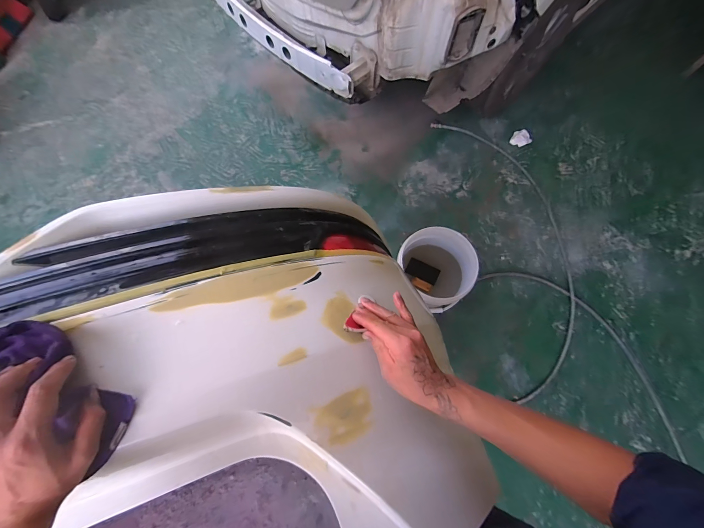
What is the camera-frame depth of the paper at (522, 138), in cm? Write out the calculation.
Opposite edges: (509, 143), (530, 134)
Real size across the line of sight ~ 12.0 cm
Size in pixels = sqrt((530 - 509)**2 + (143 - 134)**2) = 23 px
Focal length ~ 300 px
Distance from the camera = focal length * real size / size in pixels = 300 * 12.0 / 23 = 156.5 cm
